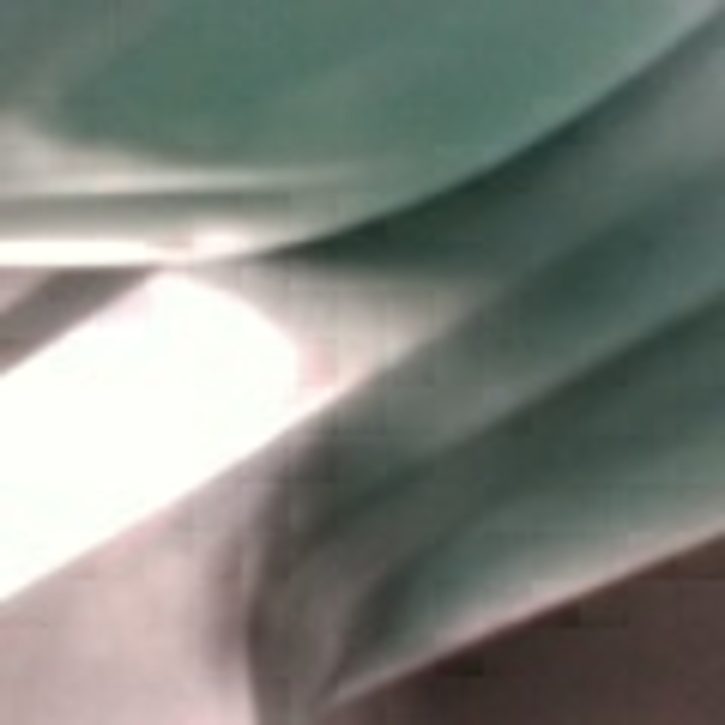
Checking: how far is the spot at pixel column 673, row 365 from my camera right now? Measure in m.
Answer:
Close to 0.053 m.
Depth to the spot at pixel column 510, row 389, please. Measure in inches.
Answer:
Estimated at 2.4 in.
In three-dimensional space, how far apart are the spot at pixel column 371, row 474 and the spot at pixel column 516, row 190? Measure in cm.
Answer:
The distance is about 2.3 cm.
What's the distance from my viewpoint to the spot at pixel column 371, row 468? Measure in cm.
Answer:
I'd estimate 6.7 cm.
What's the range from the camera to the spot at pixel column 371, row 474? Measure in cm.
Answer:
Its depth is about 6.7 cm.
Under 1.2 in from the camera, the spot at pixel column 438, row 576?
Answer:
No
